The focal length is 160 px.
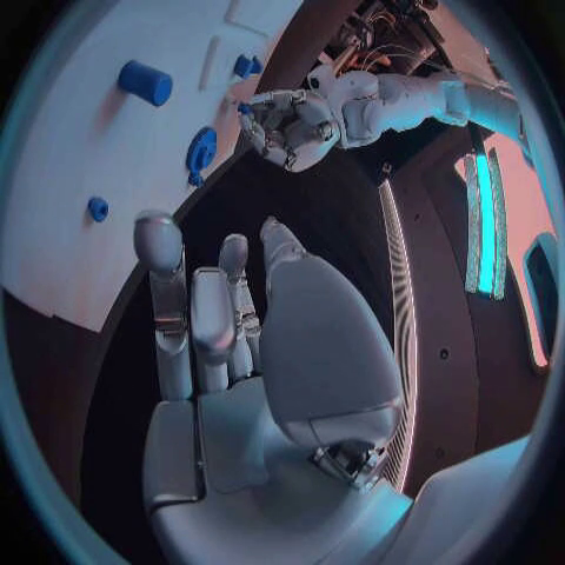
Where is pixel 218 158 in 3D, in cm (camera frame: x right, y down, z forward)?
(-12.6, -20.5, 27.8)

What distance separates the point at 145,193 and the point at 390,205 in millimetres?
2963

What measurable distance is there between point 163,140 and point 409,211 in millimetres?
2789

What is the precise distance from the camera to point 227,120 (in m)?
0.21

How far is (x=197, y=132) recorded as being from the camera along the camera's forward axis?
0.532 ft

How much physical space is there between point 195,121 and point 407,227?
2658mm

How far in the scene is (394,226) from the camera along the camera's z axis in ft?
6.60

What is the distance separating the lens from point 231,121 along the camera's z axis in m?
0.23

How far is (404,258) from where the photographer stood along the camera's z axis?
5.987 ft

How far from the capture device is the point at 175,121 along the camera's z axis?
115 millimetres

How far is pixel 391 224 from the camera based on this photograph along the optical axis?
6.762ft

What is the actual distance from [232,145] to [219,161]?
46 mm

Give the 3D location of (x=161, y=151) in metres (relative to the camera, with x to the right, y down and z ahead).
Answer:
(-0.128, -0.114, 0.123)

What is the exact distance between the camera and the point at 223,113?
18.6 cm

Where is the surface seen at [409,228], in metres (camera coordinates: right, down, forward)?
(1.895, -0.618, 1.813)

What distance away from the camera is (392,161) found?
198.4 cm
